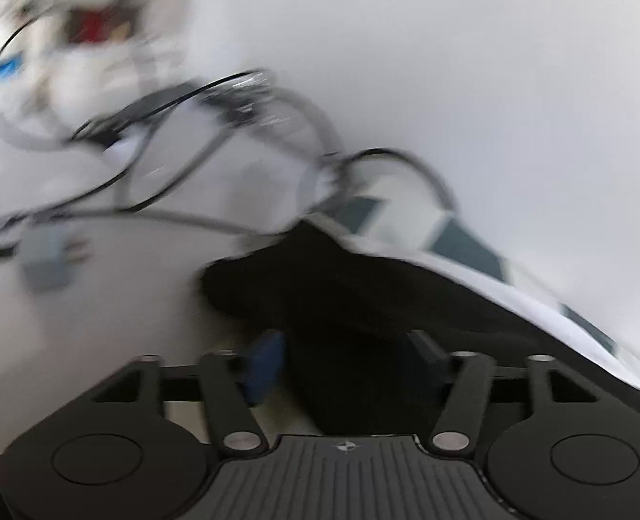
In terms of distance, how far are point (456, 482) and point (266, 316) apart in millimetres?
149

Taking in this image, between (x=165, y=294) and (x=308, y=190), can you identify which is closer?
(x=165, y=294)

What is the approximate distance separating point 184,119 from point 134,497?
370 millimetres

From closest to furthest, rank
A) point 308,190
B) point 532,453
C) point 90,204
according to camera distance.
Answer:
point 532,453
point 90,204
point 308,190

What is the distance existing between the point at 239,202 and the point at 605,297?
17.75 inches

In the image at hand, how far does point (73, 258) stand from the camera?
19.6cm

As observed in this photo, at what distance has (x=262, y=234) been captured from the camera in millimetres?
264

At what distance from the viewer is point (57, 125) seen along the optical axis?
0.28m

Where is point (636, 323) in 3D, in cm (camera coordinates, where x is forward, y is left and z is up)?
(34.8, -44.3, -9.1)

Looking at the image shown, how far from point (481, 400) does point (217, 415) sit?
60mm

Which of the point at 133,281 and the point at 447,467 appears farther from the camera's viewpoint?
the point at 133,281

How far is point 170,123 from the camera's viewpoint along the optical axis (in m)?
0.33

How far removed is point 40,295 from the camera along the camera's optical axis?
17.0 centimetres

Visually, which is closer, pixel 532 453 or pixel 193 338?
pixel 532 453

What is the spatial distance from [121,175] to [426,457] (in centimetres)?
30.1

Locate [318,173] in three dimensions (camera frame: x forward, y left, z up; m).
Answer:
(0.345, 0.002, 0.085)

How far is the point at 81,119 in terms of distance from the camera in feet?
0.96

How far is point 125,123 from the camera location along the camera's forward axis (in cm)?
31.3

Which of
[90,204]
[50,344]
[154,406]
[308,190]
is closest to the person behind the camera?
[154,406]

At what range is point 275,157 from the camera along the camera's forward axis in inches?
13.49

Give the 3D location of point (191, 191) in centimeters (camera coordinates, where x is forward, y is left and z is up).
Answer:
(27.4, 10.5, 5.5)

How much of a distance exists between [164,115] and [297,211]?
0.19 meters

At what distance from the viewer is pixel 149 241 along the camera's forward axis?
22.7cm
